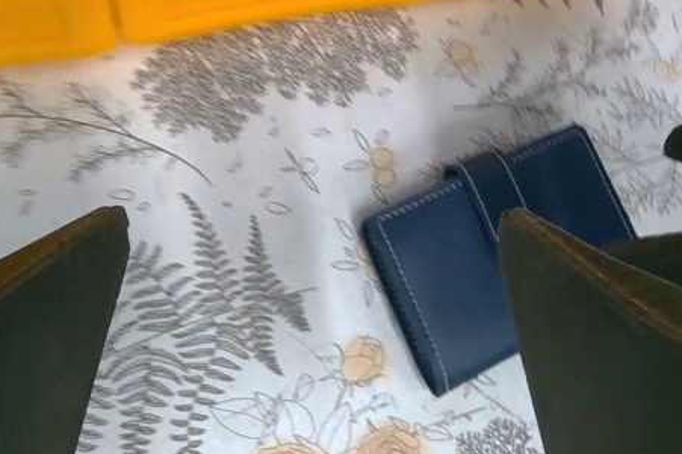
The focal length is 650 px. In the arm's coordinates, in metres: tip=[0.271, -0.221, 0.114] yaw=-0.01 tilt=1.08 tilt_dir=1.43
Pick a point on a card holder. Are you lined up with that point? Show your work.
Card holder: at (434, 235)
Going straight down, the gripper lands at: (251, 239)
Error right in the image ≈ 0.068 m
Error up in the image ≈ 0.002 m
Image right, in the arm's axes = (cos(yaw), sin(yaw)) = (cos(-0.01), sin(-0.01)) = (1.000, -0.010)
Image up, in the arm's axes = (-sin(yaw), cos(yaw)) = (0.010, 1.000)
Move = error right * image right + error up * image up = 0.068 * (1.000, -0.010) + 0.002 * (0.010, 1.000) = (0.068, 0.001) m
Goal = tip + move = (0.271, -0.221) + (0.068, 0.001) = (0.339, -0.220) m
Length of the move = sqrt(0.068^2 + 0.001^2) = 0.068 m
Lined up (within 0.02 m)? 0.068 >= 0.02, so no
